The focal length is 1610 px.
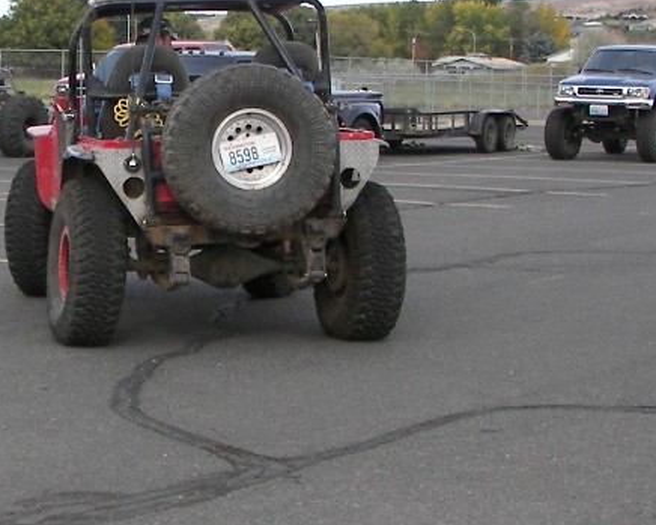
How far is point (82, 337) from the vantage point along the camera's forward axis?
9169 mm

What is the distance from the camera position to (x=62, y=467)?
6713mm

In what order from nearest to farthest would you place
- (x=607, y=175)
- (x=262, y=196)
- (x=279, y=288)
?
1. (x=262, y=196)
2. (x=279, y=288)
3. (x=607, y=175)

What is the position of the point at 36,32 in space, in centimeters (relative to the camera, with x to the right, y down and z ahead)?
(-1245, -984, 6818)

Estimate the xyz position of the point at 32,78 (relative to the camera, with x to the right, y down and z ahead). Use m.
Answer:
(-9.65, -5.99, 52.10)

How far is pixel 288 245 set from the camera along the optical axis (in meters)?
9.30

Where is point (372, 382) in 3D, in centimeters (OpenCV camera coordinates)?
(23, 63, 852)

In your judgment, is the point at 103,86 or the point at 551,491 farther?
the point at 103,86

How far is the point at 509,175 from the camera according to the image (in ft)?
80.5

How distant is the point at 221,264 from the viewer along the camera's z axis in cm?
925

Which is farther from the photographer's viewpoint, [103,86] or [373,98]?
[373,98]

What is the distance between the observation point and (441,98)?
5187 cm

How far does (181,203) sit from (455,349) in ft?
6.21

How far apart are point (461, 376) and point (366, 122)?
59.9ft

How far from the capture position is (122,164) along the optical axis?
29.5 ft

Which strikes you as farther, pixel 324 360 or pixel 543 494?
pixel 324 360

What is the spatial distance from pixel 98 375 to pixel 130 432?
1.30 metres

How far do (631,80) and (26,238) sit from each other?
1927cm

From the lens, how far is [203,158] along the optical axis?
8778 mm

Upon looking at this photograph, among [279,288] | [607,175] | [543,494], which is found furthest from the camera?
[607,175]

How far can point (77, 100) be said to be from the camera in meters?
10.2

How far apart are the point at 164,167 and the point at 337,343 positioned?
1591 mm

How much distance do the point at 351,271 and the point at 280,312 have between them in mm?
1450
